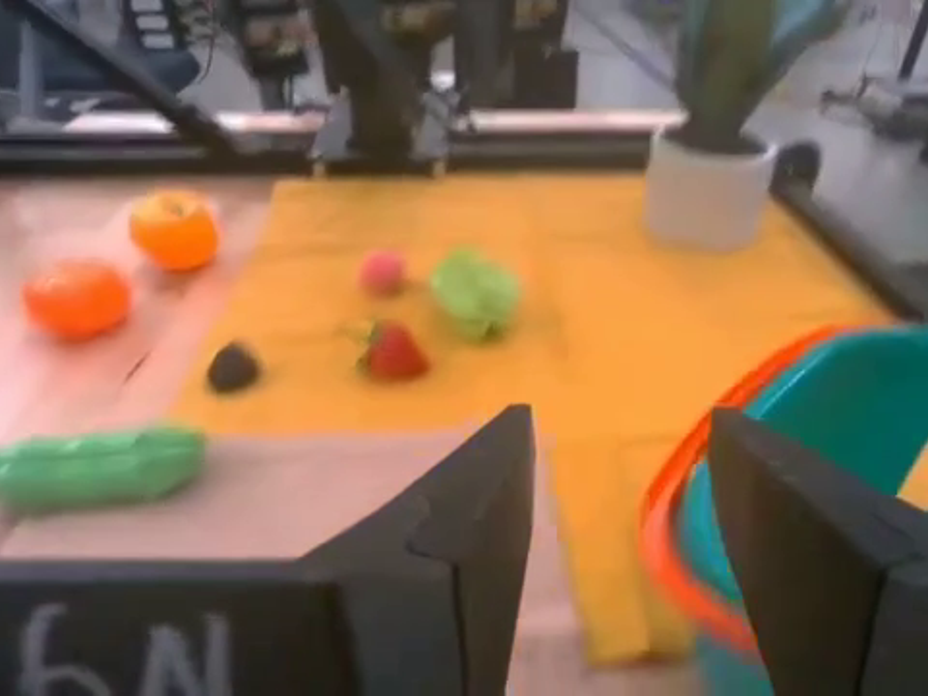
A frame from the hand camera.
| claw tip to the green vegetable at 51,474 distance | 27 centimeters |
